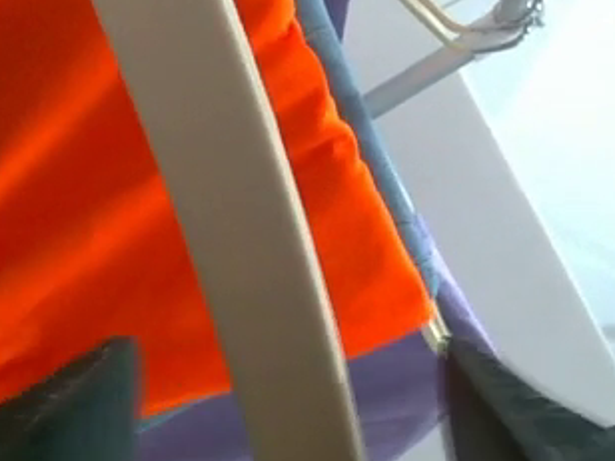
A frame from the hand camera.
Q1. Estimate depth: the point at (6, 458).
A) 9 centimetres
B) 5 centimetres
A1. A) 9 centimetres

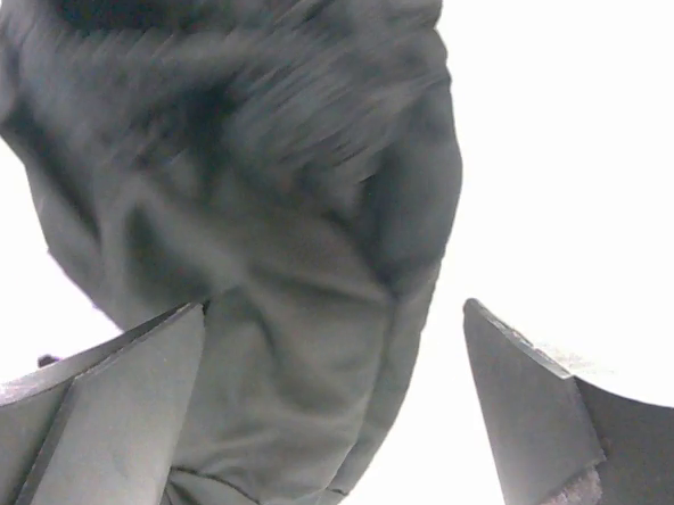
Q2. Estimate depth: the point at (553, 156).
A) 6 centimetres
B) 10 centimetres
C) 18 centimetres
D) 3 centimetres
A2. C) 18 centimetres

